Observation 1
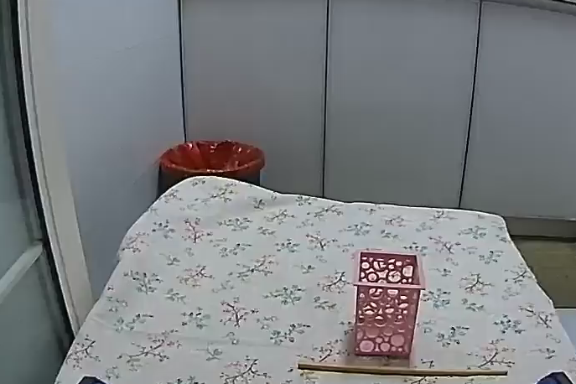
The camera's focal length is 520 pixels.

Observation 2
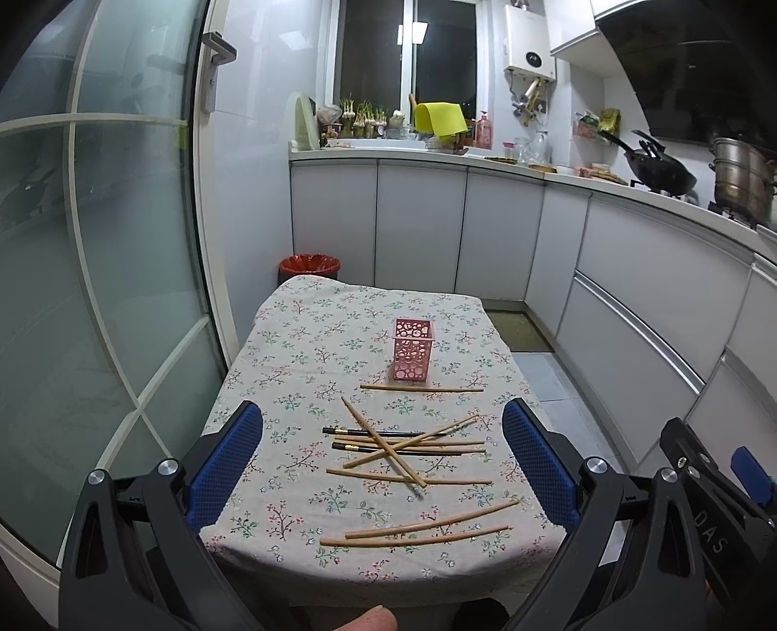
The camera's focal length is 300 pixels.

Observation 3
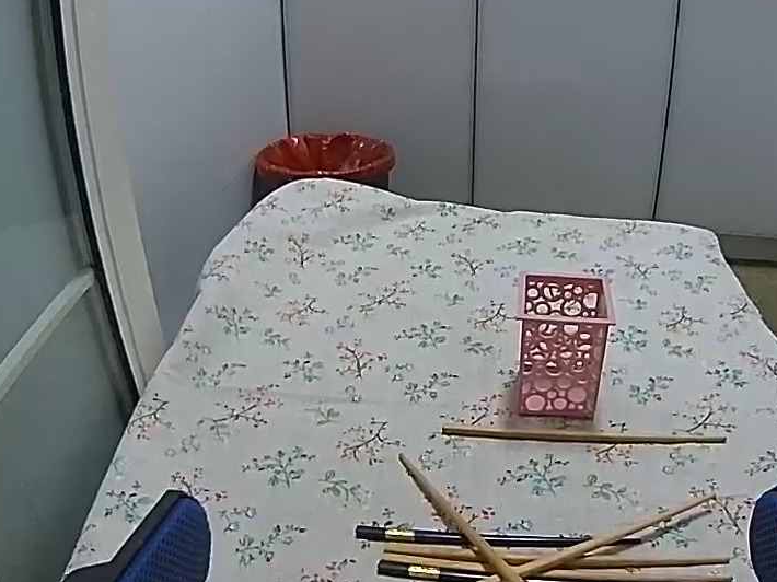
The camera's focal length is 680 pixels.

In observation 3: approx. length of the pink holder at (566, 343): 12 centimetres.
